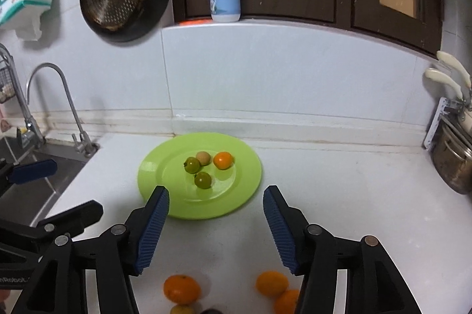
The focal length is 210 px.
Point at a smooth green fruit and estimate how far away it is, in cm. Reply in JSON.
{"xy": [191, 164], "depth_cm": 35.4}
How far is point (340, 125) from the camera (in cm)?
40.6
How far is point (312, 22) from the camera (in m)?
0.361
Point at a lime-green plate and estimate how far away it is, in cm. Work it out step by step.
Location: (234, 185)
Opposite edges: (137, 176), (261, 176)
Span in pixels = 261 − 137 = 124 px
Real span ≈ 21.5 cm
Distance from the camera = focal length × real span / span in pixels = 210 × 21.5 / 124 = 36.4 cm
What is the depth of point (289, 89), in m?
0.394
